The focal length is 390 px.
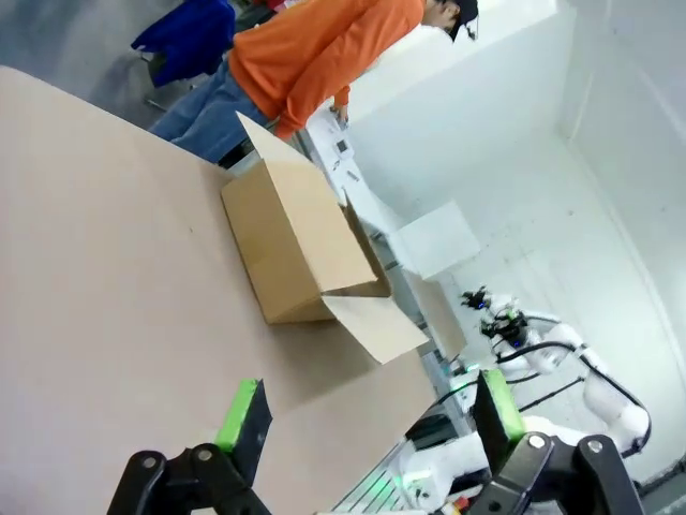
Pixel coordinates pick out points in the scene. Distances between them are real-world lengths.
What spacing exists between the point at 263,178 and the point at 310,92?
0.67 metres

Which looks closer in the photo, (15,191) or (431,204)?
(15,191)

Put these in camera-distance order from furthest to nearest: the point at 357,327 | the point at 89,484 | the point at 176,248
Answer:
the point at 357,327 → the point at 176,248 → the point at 89,484

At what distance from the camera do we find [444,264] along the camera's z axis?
2.39 metres

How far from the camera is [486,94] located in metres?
2.28

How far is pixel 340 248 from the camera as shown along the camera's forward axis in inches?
24.03

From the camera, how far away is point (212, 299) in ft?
1.61

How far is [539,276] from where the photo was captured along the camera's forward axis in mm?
3105

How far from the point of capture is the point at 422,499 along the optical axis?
0.94 metres

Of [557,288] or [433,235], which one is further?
[557,288]

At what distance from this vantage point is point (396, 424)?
79.9 centimetres

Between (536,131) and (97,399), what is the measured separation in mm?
3506

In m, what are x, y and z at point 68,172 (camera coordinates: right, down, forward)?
(-0.308, -0.102, 0.352)

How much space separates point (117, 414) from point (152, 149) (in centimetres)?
39.1

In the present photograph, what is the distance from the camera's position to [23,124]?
1.000 feet

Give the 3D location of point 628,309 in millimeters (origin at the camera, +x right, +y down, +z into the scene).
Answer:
(2483, 401, 2730)

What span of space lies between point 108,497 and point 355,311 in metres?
0.44

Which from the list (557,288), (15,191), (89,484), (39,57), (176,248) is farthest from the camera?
(557,288)

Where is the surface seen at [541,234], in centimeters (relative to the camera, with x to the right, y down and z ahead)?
(174.6, -25.5, 311.4)

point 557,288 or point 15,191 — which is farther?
point 557,288

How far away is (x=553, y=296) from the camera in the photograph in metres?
3.04

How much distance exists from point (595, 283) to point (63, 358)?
357.0cm

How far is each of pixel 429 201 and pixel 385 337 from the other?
3.11 meters
